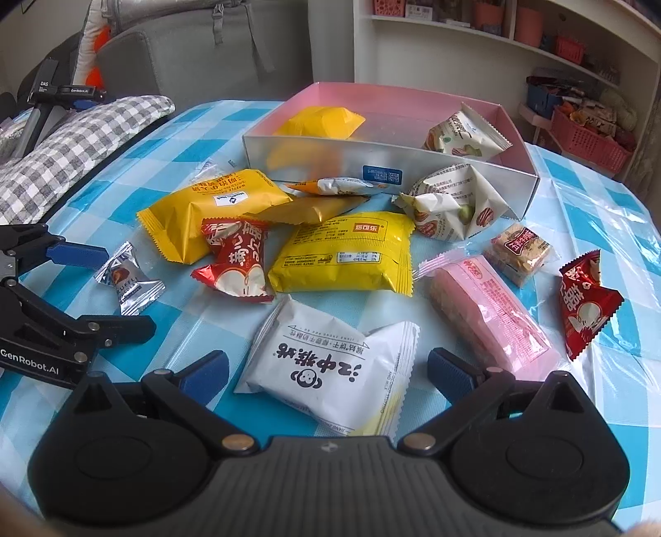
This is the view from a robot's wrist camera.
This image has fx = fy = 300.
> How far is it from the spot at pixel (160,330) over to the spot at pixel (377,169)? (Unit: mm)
I'd say 197mm.
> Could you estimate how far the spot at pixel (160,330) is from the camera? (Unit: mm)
Estimated at 175mm.
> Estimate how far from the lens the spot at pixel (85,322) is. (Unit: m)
About 0.122m.
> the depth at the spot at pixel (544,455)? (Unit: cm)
I'd say 4.2cm.
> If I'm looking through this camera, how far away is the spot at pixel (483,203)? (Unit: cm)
It's 16.4cm away.
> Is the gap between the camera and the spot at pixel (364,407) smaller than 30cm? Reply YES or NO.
YES.
